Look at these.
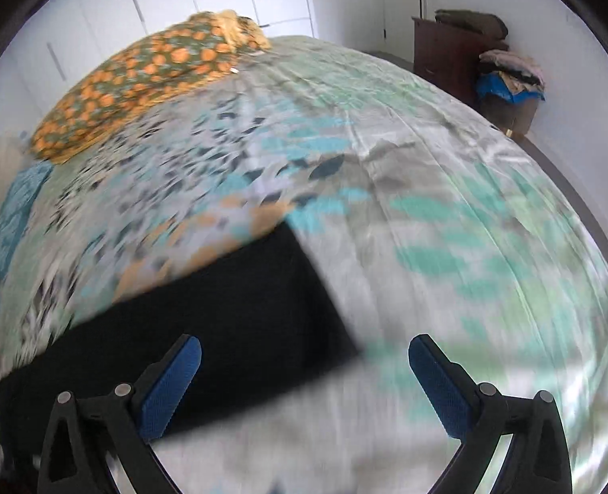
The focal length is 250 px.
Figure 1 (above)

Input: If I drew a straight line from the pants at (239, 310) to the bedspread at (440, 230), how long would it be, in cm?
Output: 18.0 cm
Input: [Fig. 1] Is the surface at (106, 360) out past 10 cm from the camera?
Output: yep
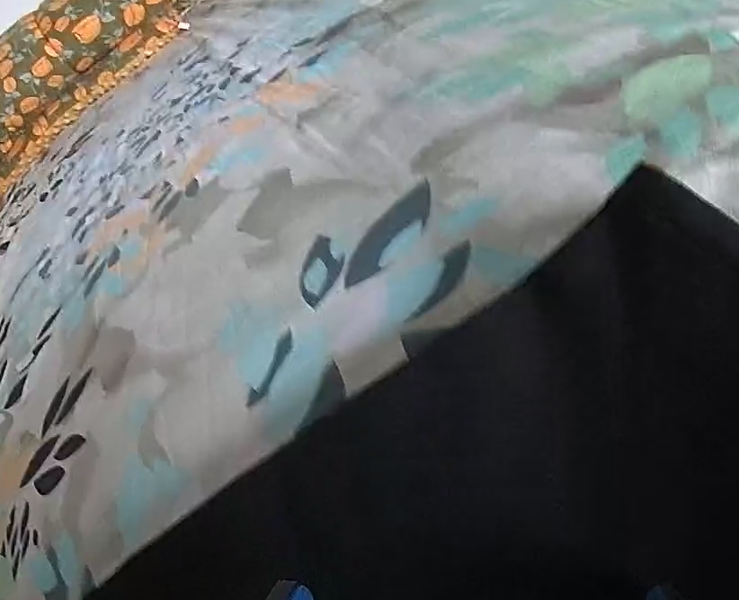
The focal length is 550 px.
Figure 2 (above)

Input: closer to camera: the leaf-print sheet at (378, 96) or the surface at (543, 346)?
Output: the surface at (543, 346)
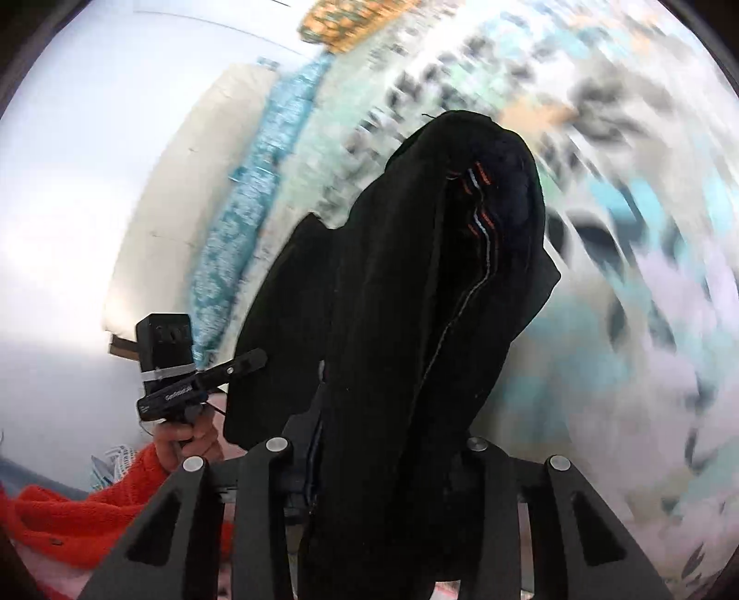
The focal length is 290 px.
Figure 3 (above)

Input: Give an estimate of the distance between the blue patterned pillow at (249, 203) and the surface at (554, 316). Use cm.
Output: 95.7 cm
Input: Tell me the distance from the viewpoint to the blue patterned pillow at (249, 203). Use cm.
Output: 84.2 cm
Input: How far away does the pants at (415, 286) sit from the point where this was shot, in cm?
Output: 8.1 cm
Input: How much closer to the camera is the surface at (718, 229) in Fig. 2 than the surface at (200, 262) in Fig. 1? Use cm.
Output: 7.4 cm
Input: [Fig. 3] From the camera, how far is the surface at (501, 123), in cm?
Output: 18.8 cm
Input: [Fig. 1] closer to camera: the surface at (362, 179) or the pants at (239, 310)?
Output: the pants at (239, 310)
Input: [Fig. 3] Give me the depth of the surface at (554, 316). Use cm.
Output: 12.8 cm
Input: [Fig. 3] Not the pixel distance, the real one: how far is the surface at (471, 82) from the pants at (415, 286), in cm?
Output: 31.3 cm
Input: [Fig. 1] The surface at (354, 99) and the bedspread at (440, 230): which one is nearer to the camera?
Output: the bedspread at (440, 230)
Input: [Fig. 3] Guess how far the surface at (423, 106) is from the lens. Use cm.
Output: 29.6 cm
